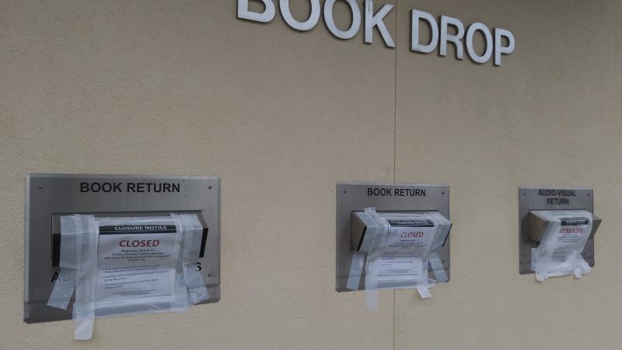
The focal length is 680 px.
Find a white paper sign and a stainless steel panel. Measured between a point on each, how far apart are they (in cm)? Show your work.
White paper sign: pixel (136, 260), depth ≈ 182.9 cm
Stainless steel panel: pixel (113, 204), depth ≈ 181.6 cm
Difference across the image ≈ 16.5 cm
Depth difference = 182.9 - 181.6 = 1.3 cm
Distance = √(difference across the image² + depth difference²) = √(16.5² + 1.3²) = 16.6 cm
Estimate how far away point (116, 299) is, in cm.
182.7
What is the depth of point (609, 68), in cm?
272.8
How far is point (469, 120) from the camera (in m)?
2.346
